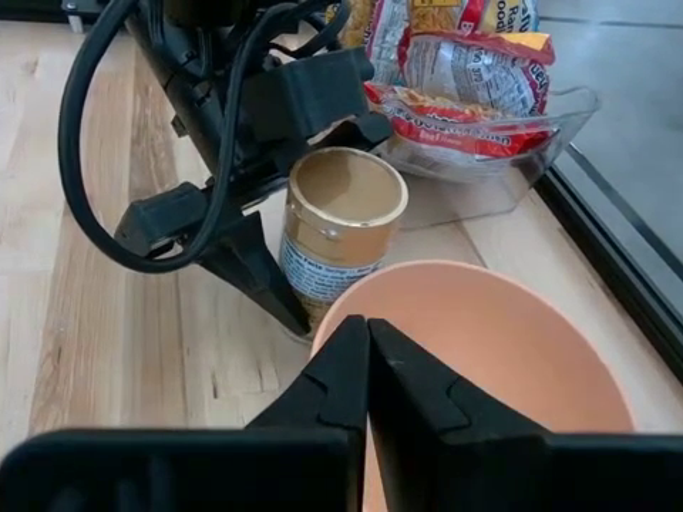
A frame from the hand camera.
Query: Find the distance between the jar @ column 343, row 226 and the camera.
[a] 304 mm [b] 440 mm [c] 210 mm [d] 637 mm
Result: c
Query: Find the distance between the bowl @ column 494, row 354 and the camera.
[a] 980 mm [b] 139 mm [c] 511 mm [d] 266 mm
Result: d
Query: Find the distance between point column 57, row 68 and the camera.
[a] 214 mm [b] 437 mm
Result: b
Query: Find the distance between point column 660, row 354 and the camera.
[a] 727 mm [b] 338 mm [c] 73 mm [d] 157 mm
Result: b
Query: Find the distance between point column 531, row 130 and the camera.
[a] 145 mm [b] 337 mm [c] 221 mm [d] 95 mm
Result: b
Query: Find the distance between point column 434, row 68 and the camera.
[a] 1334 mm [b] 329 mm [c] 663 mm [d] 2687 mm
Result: b
